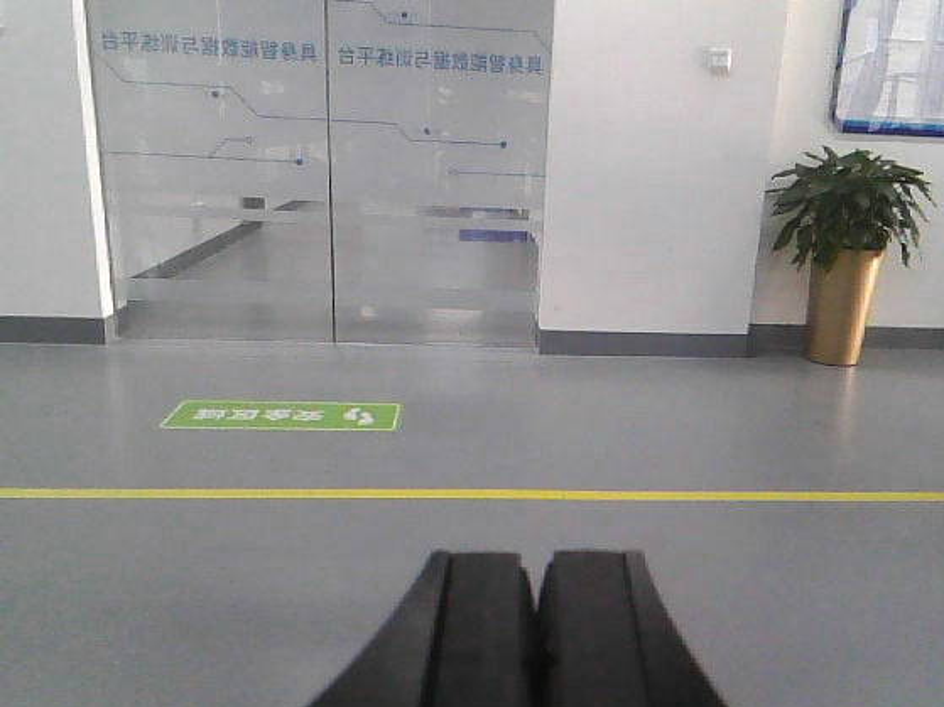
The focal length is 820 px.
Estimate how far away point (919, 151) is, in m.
3.708
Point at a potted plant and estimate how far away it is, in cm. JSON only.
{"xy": [850, 203], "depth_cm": 333.8}
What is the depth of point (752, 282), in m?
3.584
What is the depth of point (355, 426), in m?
2.678
